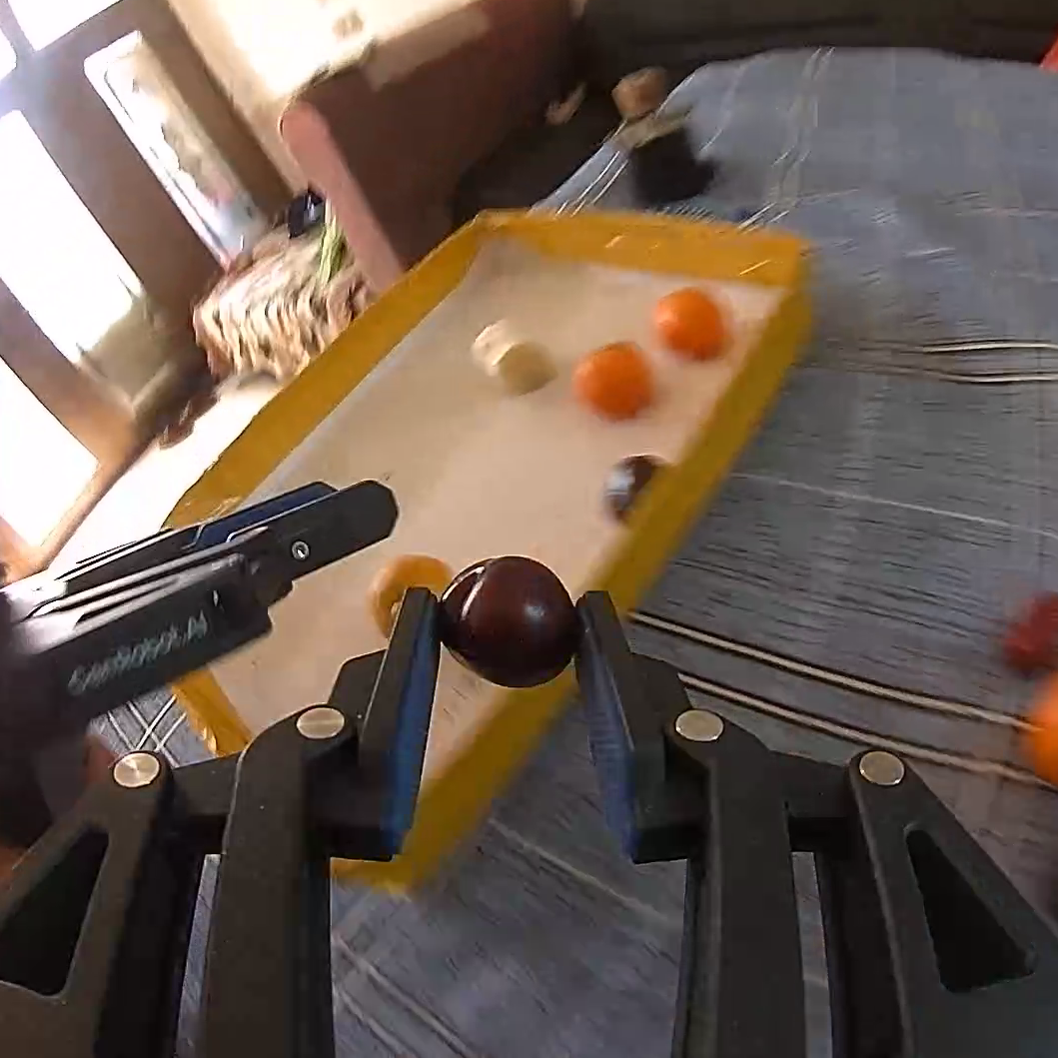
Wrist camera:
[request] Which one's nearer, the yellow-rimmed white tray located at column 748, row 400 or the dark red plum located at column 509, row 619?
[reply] That would be the dark red plum.
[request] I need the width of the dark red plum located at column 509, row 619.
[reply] That'd be about 2.7 centimetres.
